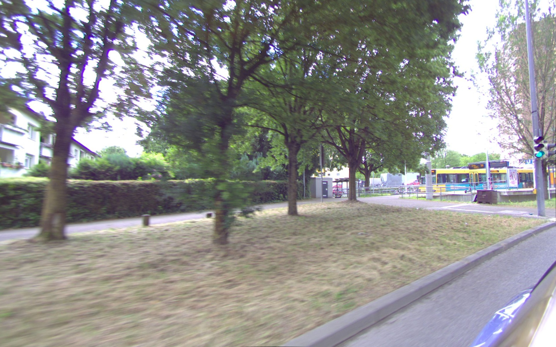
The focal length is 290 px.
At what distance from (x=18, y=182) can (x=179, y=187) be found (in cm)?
860

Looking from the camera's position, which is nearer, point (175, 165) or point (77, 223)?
point (175, 165)

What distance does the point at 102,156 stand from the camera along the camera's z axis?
1364 centimetres

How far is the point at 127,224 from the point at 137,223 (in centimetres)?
133

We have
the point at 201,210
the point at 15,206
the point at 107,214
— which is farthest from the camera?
the point at 107,214

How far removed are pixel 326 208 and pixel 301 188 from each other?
996cm

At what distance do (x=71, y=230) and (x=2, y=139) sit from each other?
61.8 feet

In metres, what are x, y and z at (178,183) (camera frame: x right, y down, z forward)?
(-1.64, 0.22, 4.93)

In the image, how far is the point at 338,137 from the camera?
55.9 ft

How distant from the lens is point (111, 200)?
11.9 m

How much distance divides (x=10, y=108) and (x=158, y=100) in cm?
654

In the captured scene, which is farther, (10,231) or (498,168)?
(498,168)

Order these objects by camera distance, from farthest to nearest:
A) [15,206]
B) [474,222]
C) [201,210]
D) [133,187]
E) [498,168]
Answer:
[498,168], [133,187], [15,206], [474,222], [201,210]

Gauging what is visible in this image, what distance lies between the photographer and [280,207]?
13836 millimetres

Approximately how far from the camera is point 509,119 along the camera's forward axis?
19.4 m

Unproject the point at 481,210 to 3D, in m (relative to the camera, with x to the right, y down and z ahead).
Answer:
(9.36, 1.73, 12.98)

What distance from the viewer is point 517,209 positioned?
1308 cm

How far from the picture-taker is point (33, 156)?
26979mm

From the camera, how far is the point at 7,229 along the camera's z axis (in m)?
9.08

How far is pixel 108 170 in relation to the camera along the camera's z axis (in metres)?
13.4

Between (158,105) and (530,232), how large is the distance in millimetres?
8885

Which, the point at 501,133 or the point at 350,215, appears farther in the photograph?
the point at 501,133

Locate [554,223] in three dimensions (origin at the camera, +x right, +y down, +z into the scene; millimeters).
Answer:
(8360, 1532, 8573)
